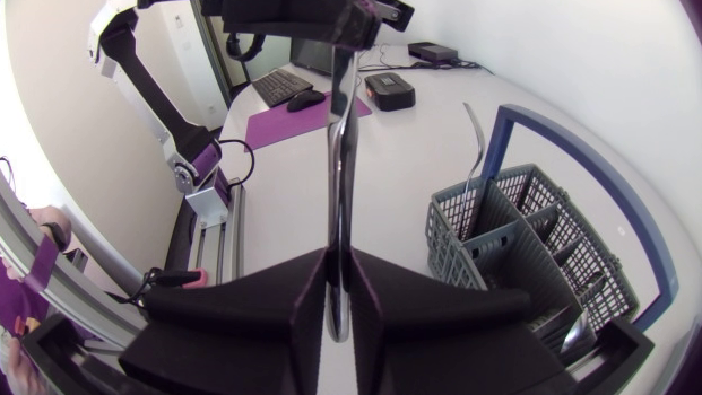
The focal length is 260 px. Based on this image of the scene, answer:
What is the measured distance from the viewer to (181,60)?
199.0 centimetres

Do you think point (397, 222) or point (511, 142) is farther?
point (511, 142)

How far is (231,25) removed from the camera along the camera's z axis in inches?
3.46

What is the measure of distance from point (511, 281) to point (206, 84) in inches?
119.37

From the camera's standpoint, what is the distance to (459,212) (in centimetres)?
26.9

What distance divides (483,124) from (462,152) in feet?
0.470

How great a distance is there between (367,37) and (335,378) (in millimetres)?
298

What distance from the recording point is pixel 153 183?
143.3 cm

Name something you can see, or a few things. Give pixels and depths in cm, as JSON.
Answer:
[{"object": "purple mat", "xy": [286, 119], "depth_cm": 71.1}]

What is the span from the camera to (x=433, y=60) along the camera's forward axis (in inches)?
35.40

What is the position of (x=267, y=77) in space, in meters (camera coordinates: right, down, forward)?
(-0.400, -0.579, 1.095)

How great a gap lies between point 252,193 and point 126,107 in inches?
63.24

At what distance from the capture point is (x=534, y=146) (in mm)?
453

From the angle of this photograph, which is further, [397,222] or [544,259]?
[397,222]

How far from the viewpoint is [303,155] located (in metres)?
0.555

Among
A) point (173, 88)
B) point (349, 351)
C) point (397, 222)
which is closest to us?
point (349, 351)

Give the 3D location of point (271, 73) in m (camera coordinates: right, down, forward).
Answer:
(-0.382, -0.601, 1.105)

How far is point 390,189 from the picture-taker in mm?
432
